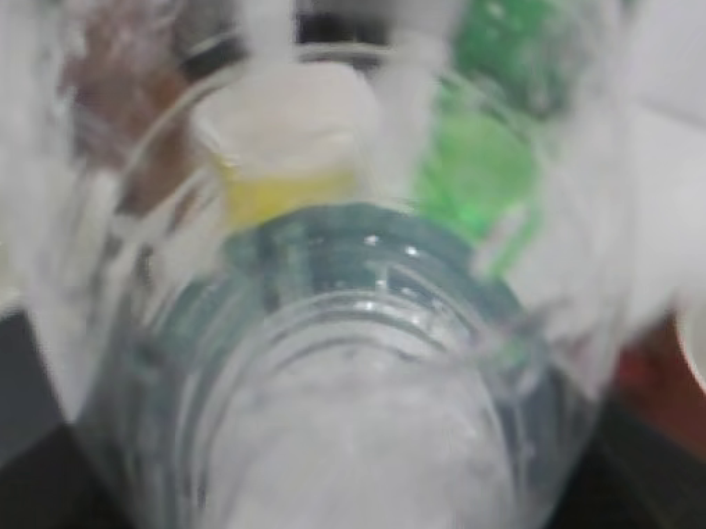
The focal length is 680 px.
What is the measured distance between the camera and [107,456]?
84 millimetres

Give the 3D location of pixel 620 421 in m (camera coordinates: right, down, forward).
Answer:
(0.034, 0.020, 0.087)

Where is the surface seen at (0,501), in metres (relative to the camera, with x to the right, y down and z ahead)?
(-0.036, 0.025, 0.072)

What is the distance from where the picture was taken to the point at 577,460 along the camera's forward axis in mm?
86

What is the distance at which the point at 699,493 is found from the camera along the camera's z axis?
0.235ft

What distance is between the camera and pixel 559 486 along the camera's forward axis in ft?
0.30

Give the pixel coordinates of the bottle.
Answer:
(355,346)

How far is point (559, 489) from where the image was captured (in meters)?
0.09

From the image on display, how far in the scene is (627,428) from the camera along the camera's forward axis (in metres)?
0.09

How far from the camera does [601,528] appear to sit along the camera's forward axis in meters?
0.08

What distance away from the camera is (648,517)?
0.07m

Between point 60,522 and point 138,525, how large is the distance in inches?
0.98
